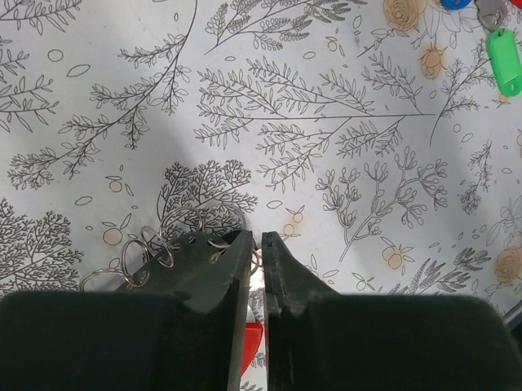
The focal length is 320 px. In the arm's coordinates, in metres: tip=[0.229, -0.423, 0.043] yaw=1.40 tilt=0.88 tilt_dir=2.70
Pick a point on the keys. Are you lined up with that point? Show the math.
Keys: pixel (503, 61)
Going straight down, the gripper lands at: (238, 230)
Gap right in the image ≈ 0.191 m
Gap up in the image ≈ 0.115 m
Image right, in the arm's axes = (cos(yaw), sin(yaw)) = (cos(1.40), sin(1.40)) = (0.170, 0.985)
Image up, in the arm's axes = (-sin(yaw), cos(yaw)) = (-0.985, 0.170)
Move = gap right × image right + gap up × image up = 0.191 × (0.170, 0.985) + 0.115 × (-0.985, 0.170) = (-0.081, 0.208) m
New position = tip + move = (0.229, -0.423) + (-0.081, 0.208) = (0.148, -0.215) m
Length of the move = √((-0.081)² + 0.208²) = 0.223 m
Lined up (within 0.02 m)? 0.223 ≥ 0.02, so no
